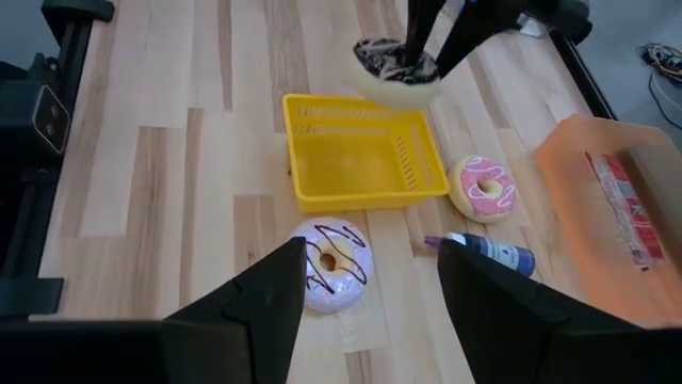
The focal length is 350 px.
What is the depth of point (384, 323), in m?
0.321
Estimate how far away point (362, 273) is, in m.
0.306
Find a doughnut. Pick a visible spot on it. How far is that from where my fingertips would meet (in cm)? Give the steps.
Where the fingertips would meet: at (374, 252), depth ≈ 10.9 cm
Doughnut: at (339, 267), depth ≈ 31.0 cm
Ahead = object depth − fingertip depth = 31.0 − 10.9 = 20.1 cm
Right of the fingertips ≈ -1.2 cm
Down from the fingertips ≈ 4.7 cm
Straight-line distance = √(ahead² + right² + down²) = √(20.1² + (-1.2)² + 4.7²) = 20.7 cm
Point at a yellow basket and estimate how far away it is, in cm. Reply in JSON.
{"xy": [363, 155], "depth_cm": 40.0}
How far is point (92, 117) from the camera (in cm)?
32.7
